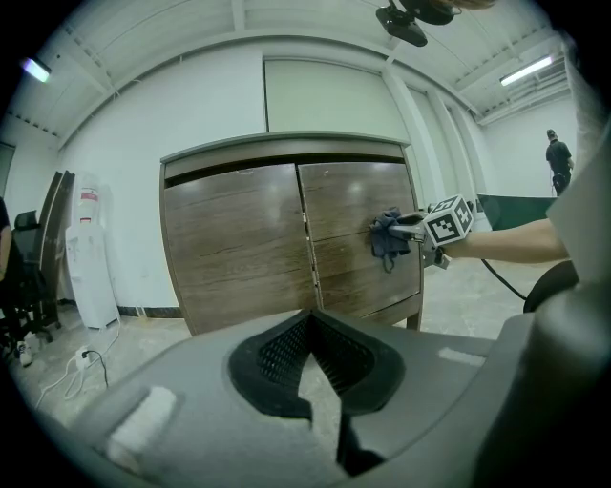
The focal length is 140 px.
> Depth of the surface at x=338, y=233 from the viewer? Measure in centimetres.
roughly 36.4 cm
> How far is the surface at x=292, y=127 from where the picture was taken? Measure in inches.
roughly 39.4 in
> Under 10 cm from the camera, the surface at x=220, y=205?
no
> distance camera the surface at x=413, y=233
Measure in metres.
roughly 0.287 m
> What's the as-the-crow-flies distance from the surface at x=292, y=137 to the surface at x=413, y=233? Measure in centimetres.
roughly 38.5 cm
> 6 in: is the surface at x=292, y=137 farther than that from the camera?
yes
